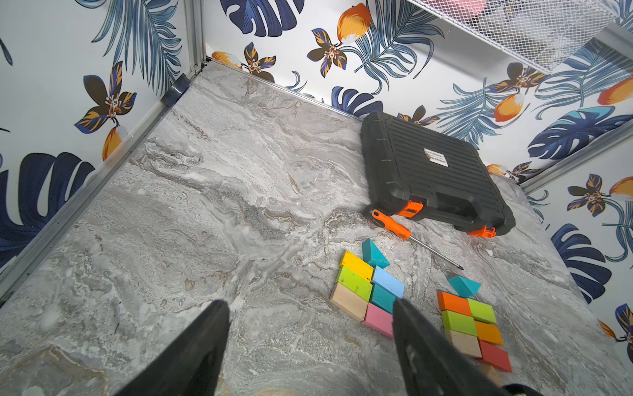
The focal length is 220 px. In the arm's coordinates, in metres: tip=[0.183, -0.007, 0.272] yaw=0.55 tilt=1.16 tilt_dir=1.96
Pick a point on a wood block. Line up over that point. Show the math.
Wood block: pixel (344, 299)
Where the gripper would land: (245, 352)
Gap right in the picture ≈ 0.146 m
Gap up in the picture ≈ 0.068 m
Picture right, in the arm's axes = (cos(yaw), sin(yaw)) = (cos(0.55), sin(0.55)) = (0.853, 0.523)
Picture up, in the arm's axes = (-sin(yaw), cos(yaw)) = (-0.523, 0.853)
Move = gap right × picture right + gap up × picture up = 0.146 × (0.853, 0.523) + 0.068 × (-0.523, 0.853) = (0.089, 0.134) m
New position = tip + move = (0.183, -0.007) + (0.089, 0.134) = (0.272, 0.127) m
Distance to move = √(0.089² + 0.134²) = 0.161 m
Lined up already (within 0.02 m)? 0.161 ≥ 0.02, so no
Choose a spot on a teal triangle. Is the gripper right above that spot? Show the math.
Teal triangle: pixel (374, 259)
Where the gripper would land: (245, 352)
Gap right in the picture ≈ 0.207 m
Gap up in the picture ≈ 0.132 m
Picture right, in the arm's axes = (cos(yaw), sin(yaw)) = (cos(0.55), sin(0.55)) = (0.853, 0.523)
Picture up, in the arm's axes = (-sin(yaw), cos(yaw)) = (-0.523, 0.853)
Move = gap right × picture right + gap up × picture up = 0.207 × (0.853, 0.523) + 0.132 × (-0.523, 0.853) = (0.108, 0.221) m
New position = tip + move = (0.183, -0.007) + (0.108, 0.221) = (0.291, 0.214) m
Distance to move = √(0.108² + 0.221²) = 0.246 m
Lined up (within 0.02 m)? 0.246 ≥ 0.02, so no
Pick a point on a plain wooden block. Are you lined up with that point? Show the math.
Plain wooden block: pixel (465, 343)
Where the gripper would land: (245, 352)
Gap right in the picture ≈ 0.373 m
Gap up in the picture ≈ 0.015 m
Picture right, in the arm's axes = (cos(yaw), sin(yaw)) = (cos(0.55), sin(0.55)) = (0.853, 0.523)
Picture up, in the arm's axes = (-sin(yaw), cos(yaw)) = (-0.523, 0.853)
Move = gap right × picture right + gap up × picture up = 0.373 × (0.853, 0.523) + 0.015 × (-0.523, 0.853) = (0.310, 0.208) m
New position = tip + move = (0.183, -0.007) + (0.310, 0.208) = (0.493, 0.201) m
Distance to move = √(0.310² + 0.208²) = 0.373 m
Lined up (within 0.02 m)? 0.373 ≥ 0.02, so no
